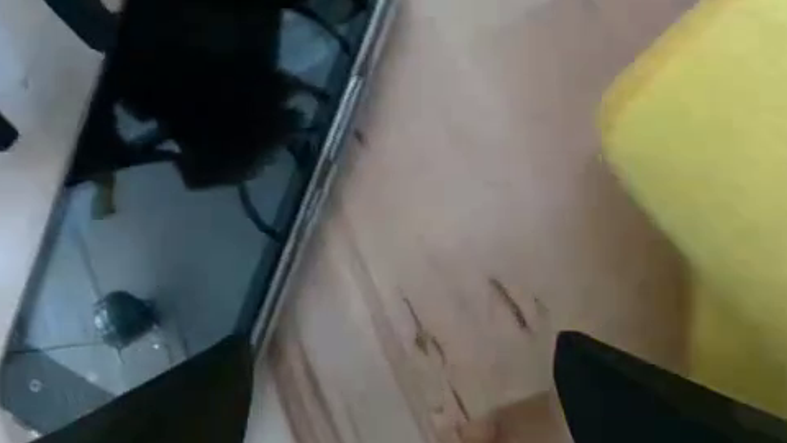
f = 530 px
(1) If you had to nudge the phone out of the gripper's reach, which direction, right or left, in the camera frame would you nudge it?
Solution: left
(2) Scanning the camera image from right to left, does the phone show up later than the gripper?
Solution: yes
